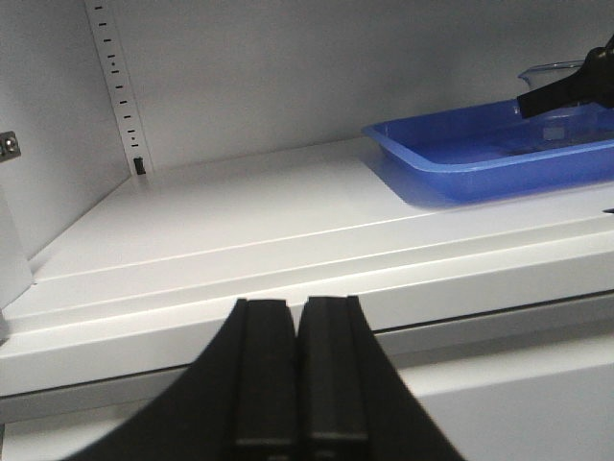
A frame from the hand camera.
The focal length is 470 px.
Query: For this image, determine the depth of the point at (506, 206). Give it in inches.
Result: around 12.6 in
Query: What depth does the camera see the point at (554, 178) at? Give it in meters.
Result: around 0.327 m
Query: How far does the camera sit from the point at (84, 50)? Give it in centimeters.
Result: around 56.8 cm
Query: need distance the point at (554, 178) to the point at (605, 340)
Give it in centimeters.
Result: around 11.0 cm
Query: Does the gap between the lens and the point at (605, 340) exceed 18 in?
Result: no
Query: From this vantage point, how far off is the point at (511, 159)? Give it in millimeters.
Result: around 316 mm
